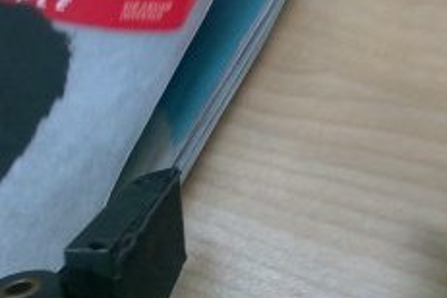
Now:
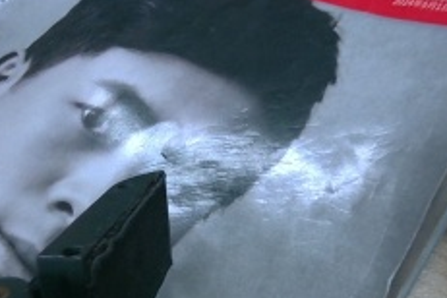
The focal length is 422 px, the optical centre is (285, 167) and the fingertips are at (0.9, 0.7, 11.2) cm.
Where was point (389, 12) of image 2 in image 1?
[117, 25]
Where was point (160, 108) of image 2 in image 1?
out of view
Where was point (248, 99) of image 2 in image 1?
out of view
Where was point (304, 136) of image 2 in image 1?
[28, 151]
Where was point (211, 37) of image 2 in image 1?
out of view
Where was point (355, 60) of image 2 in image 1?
[82, 74]
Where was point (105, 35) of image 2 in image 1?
out of view
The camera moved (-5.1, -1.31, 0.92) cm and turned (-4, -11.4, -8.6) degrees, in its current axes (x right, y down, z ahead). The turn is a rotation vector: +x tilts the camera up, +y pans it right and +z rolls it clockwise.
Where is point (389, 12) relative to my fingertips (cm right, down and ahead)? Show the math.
In image 1: (117, 25)
Lens distortion: small
Without the rotation = (117, 25) rotated by (4, 11.4, 8.6) degrees = (229, -17)
Disparity in x = 229 − 389 = -160 px
Pixels from centre = 229 − 285 = -56 px
Depth = (focal length × move right − pixels from centre × move ahead) ÷ disparity = (422 × (-5.1) − (-56) × 0.92) ÷ (-160) = (-2152.2 − (-51.52)) ÷ (-160) = -2100.68 ÷ (-160) = 13.1 cm
Right of the camera = (x − centre x) × depth ÷ focal length = (389 − 285) × 13.1 ÷ 422 = 3.2 cm
Down from the camera = (y − centre y) × depth ÷ focal length = (12 − 167) × 13.1 ÷ 422 = -4.8 cm
Offset = (right, down, depth) − fingertips = (3.2, -4.8, 13.1) − (0.9, 0.7, 11.2) = (2.3, -5.5, 1.9) cm
Between the fingers? no
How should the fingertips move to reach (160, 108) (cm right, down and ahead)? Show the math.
In image 1: out of view, so can't triangulate
Depth ≈ 12.9 cm
Right of the camera = (x − centre x) × depth ÷ focal length = (160 − 285) × 12.9 ÷ 422 = -3.8 cm
Down from the camera = (y − centre y) × depth ÷ focal length = (108 − 167) × 12.9 ÷ 422 = -1.8 cm
Offset = (right, down, depth) − fingertips = (-3.8, -1.8, 12.9) − (0.9, 0.7, 11.2) = (-4.7, -2.5, 1.7) cm
Between the fingers? no
